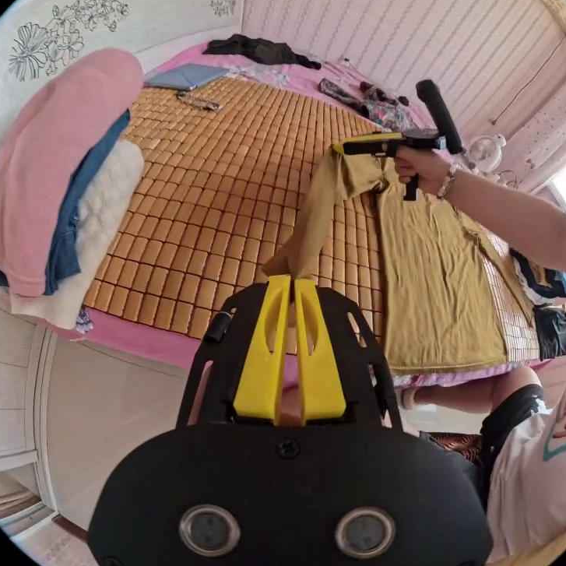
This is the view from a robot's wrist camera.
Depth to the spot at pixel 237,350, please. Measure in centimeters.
Roughly 8.0 centimeters.
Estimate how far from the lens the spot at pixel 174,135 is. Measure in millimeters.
Roughly 384 millimeters.
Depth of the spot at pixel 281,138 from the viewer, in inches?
Roughly 18.2 inches.
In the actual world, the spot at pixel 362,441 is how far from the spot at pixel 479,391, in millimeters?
Roughly 837 millimeters.
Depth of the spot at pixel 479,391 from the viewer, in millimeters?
Roughly 491 millimeters.
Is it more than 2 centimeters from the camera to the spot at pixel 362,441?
Yes.
